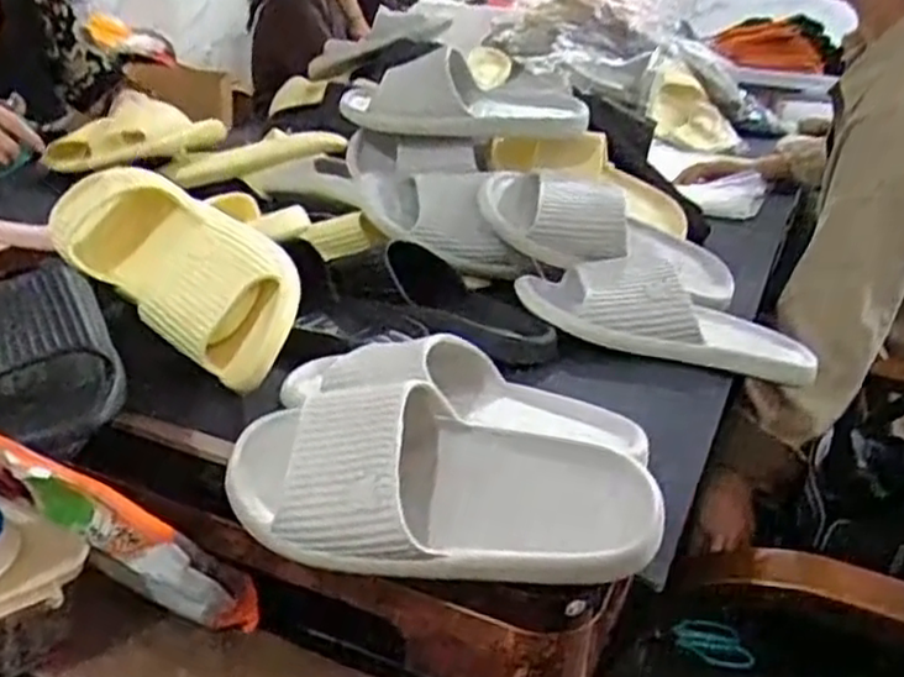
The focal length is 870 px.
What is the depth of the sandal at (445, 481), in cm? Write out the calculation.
Edges: (224, 478), (663, 500)
True size ≈ 26.4 cm
Size in the image = √((663 - 224)² + (500 - 478)²) = 440 px
Distance = focal length × true size / size in the image = 870 × 26.4 / 440 = 52.2 cm
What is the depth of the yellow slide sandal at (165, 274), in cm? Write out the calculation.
Edges: (69, 188), (282, 348)
True size ≈ 21.9 cm
Size in the image = √((282 - 69)² + (348 - 188)²) = 266 px
Distance = focal length × true size / size in the image = 870 × 21.9 / 266 = 71.6 cm
